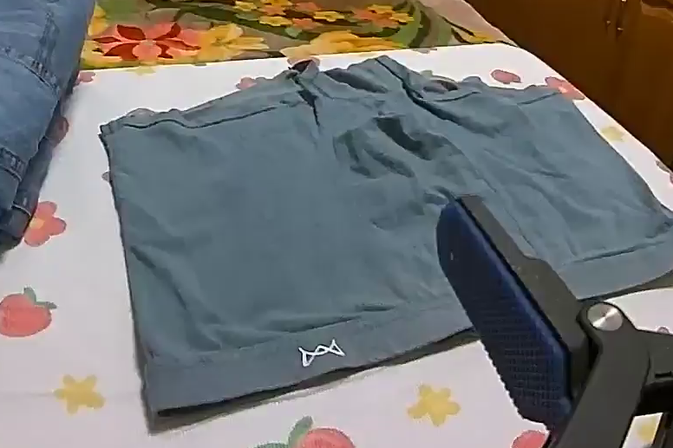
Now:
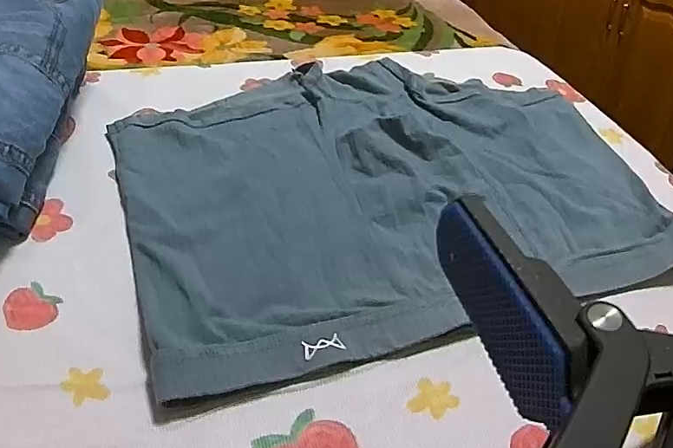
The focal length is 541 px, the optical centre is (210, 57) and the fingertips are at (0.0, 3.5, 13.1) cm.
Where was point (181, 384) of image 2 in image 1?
[177, 392]
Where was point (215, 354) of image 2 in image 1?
[211, 362]
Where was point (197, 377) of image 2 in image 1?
[193, 385]
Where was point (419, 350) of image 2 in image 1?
[419, 356]
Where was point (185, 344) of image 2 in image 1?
[180, 351]
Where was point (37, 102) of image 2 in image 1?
[29, 104]
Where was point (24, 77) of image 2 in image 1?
[15, 78]
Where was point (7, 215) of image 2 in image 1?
out of view
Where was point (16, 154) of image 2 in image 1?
[7, 158]
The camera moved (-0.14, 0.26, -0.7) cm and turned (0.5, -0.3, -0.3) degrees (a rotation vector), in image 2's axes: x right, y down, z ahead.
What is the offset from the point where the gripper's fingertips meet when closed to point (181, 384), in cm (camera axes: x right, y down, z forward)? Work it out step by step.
Same point in image 1: (177, 392)
Lens distortion: too large to triangulate
Depth by eye ≈ 21.7 cm
Right of the camera ≈ -1.3 cm
Down from the camera ≈ 15.2 cm
From the fingertips = (right, down, depth) - fingertips = (-1.3, 15.2, 21.7) - (0.0, 3.5, 13.1) = (-1.3, 11.7, 8.6) cm
If I closed now, would that point be between the fingertips? no
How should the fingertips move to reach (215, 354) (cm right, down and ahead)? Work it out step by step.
Same point in image 1: (211, 362)
Lens distortion: too large to triangulate
Depth by eye ≈ 23.4 cm
Right of the camera ≈ 0.2 cm
Down from the camera ≈ 14.5 cm
From the fingertips = (right, down, depth) - fingertips = (0.2, 14.5, 23.4) - (0.0, 3.5, 13.1) = (0.2, 11.0, 10.3) cm
If I closed now, would that point be between the fingertips? no
